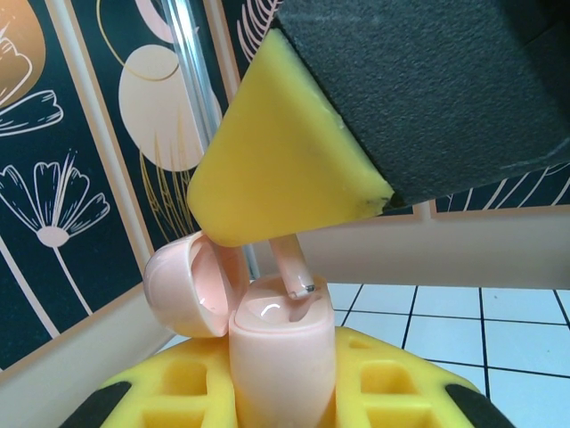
Which is at less depth: pixel 147,125 or pixel 458,109?
Options: pixel 147,125 | pixel 458,109
Answer: pixel 458,109
If I'm looking through this camera, how far away is pixel 446,364?
Options: 20.7 centimeters | 93.8 centimeters | 199.6 centimeters | 44.1 centimeters
Answer: 44.1 centimeters
Hey, which is nearer the camera, pixel 163,265 or pixel 225,101?
Options: pixel 163,265 | pixel 225,101
Answer: pixel 163,265
how far apart pixel 163,265 and pixel 225,101
Options: 158.0 centimeters | 74.8 centimeters
Answer: 74.8 centimeters
In the actual world, pixel 458,109 is how far from pixel 446,364?
Options: 24.9 centimeters | 47.2 centimeters
Answer: 47.2 centimeters
what depth is pixel 227,293 at
Options: 8.4 centimeters | 4.6 centimeters | 2.5 centimeters
Answer: 8.4 centimeters
